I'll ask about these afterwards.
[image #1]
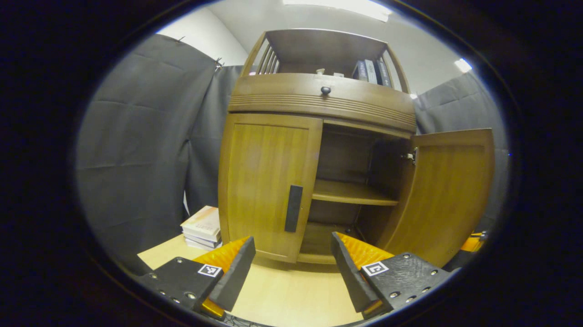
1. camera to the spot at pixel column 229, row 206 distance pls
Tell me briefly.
It's roughly 426 mm from the lens.
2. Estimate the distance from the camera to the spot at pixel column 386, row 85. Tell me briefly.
It's roughly 412 mm from the lens.
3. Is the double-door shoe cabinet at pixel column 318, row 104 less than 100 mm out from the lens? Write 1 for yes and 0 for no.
0
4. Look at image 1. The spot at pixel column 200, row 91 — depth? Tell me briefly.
I'd estimate 861 mm.
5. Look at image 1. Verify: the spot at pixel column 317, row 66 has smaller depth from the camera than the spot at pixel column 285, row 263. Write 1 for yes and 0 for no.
0
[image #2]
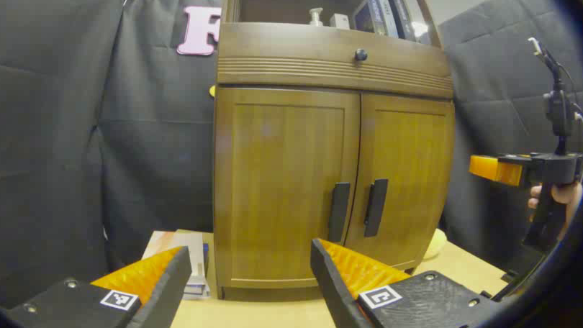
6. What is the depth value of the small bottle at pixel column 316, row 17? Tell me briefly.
It's roughly 601 mm from the lens.
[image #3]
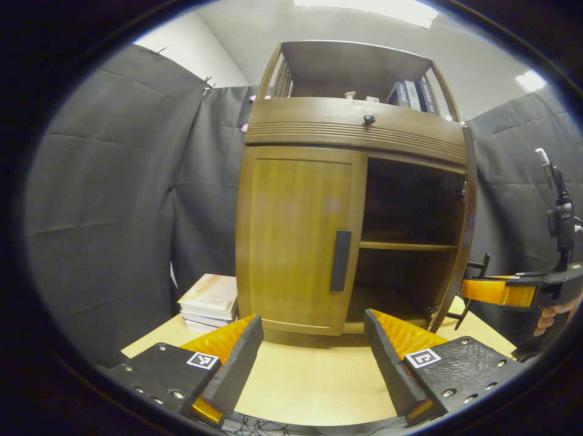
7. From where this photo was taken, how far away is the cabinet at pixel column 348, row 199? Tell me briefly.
That's 403 mm.
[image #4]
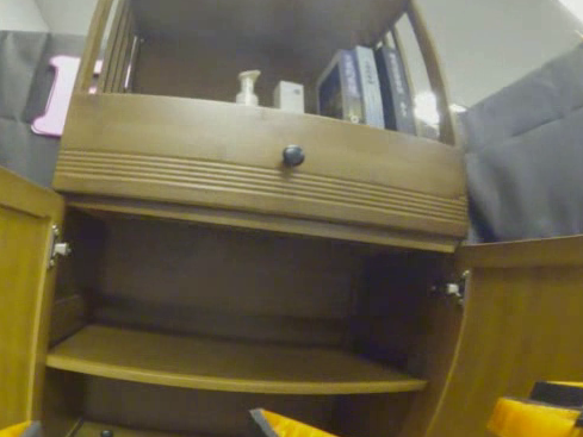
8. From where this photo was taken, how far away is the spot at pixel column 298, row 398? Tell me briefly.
I'd estimate 821 mm.
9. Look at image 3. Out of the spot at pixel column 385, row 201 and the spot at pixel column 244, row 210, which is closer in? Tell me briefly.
The spot at pixel column 244, row 210 is closest.
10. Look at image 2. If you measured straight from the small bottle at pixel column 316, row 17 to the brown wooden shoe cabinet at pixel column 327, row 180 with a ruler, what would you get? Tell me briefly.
roughly 584 mm
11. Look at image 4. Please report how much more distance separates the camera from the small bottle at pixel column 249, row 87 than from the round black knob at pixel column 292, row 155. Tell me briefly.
The gap is 269 mm.
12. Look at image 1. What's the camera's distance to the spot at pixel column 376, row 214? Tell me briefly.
Somewhere near 490 mm.
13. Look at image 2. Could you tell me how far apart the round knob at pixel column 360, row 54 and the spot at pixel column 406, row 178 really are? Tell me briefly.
Looks like 323 mm.
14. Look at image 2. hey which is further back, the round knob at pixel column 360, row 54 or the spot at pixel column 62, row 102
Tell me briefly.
The spot at pixel column 62, row 102 is more distant.
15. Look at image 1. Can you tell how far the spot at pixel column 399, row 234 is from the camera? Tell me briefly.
Around 294 mm.
